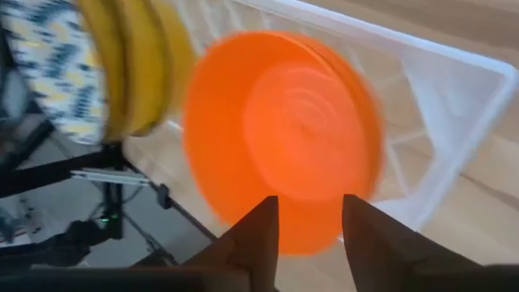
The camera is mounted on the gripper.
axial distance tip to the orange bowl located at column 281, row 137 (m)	0.076
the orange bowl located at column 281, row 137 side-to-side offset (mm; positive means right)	-12
